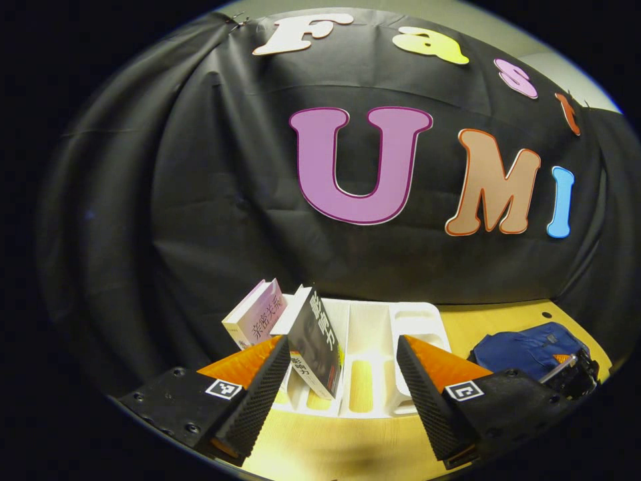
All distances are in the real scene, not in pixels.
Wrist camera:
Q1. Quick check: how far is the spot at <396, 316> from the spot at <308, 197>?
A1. 14.6 in

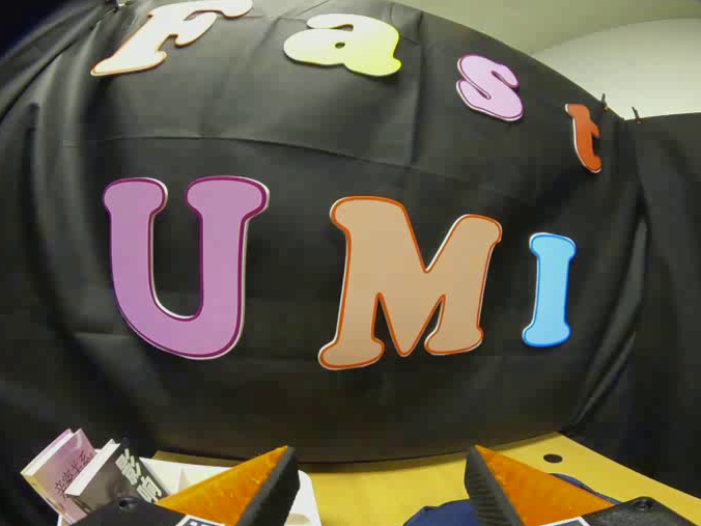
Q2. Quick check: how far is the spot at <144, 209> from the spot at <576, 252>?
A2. 33.6 in

